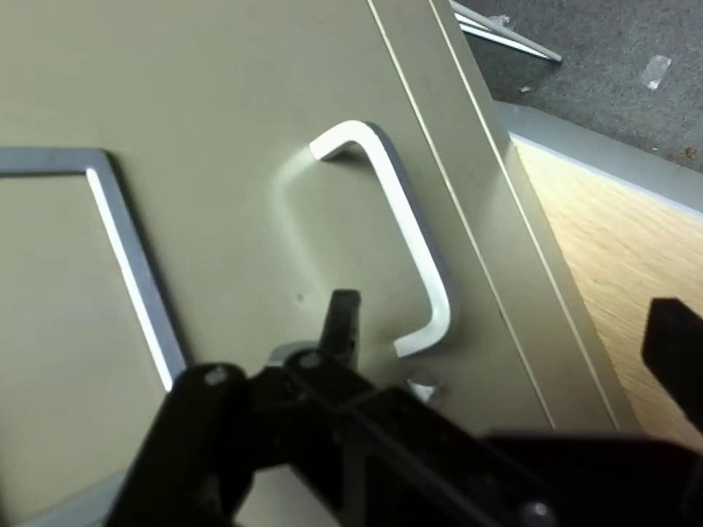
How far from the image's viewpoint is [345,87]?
0.257 metres

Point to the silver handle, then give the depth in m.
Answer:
(410,226), 0.200 m

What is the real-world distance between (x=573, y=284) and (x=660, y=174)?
0.538 meters

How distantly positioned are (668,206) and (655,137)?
0.944m

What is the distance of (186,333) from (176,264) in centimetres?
2.0

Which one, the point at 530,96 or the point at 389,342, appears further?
the point at 530,96

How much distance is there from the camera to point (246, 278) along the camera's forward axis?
0.173m

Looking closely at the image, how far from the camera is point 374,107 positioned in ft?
0.886

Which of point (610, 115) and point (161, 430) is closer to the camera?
point (161, 430)

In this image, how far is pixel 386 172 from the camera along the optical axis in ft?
0.669

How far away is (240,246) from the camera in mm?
176

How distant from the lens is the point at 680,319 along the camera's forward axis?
135 mm

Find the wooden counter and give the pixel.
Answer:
(621,248)

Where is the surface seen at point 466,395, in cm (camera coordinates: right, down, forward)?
(5.1, 5.8, 23.4)

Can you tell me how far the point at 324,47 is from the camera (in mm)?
258

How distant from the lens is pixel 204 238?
167 mm

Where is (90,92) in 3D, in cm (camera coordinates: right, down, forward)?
(-7.5, -4.9, 16.0)

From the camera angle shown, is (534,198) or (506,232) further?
(534,198)

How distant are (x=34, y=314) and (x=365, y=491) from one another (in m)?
0.085
